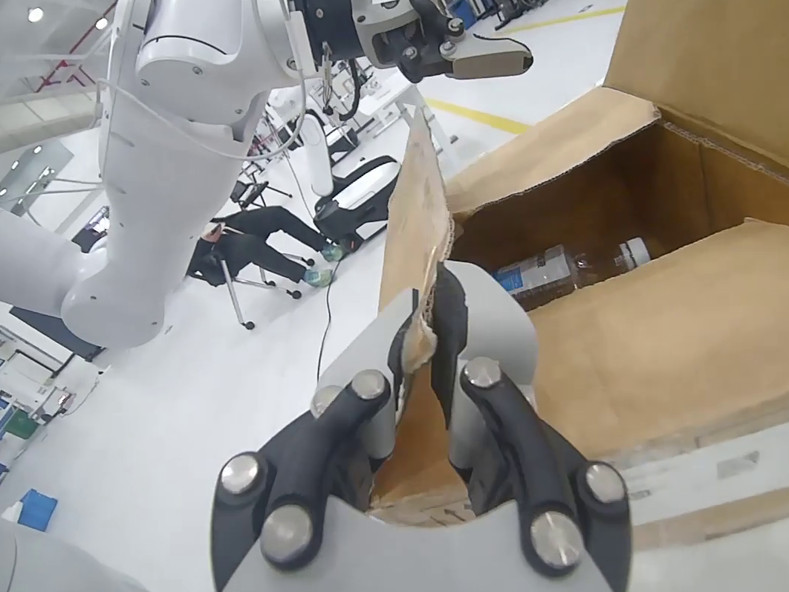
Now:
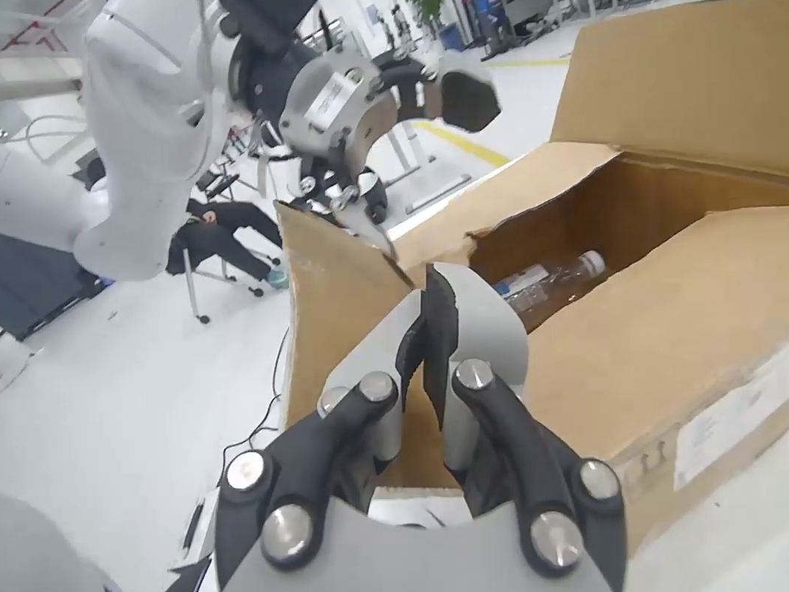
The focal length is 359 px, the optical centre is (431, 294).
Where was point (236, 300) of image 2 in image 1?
[277, 304]
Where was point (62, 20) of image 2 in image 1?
[87, 55]
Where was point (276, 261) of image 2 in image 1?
[310, 262]
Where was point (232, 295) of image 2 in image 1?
[273, 299]
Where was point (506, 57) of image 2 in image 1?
[521, 21]
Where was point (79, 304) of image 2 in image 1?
hidden
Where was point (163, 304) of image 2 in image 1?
[211, 314]
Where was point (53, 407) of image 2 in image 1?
[123, 419]
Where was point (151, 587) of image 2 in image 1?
hidden
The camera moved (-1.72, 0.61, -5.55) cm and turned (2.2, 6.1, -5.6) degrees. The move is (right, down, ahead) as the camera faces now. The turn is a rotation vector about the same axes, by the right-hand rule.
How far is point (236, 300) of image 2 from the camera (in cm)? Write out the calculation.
Match in image 1: (277, 304)
Lens distortion: small
With the camera's turn undone = (277, 304) rotated by (-2.2, -6.1, 5.6) degrees = (228, 301)
Disparity in x = 228 - 236 = -8 px, too small to triangulate
Depth ≈ 244.9 cm
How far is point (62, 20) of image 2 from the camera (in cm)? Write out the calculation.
Match in image 1: (87, 55)
Lens distortion: too large to triangulate
Depth ≈ 501.0 cm
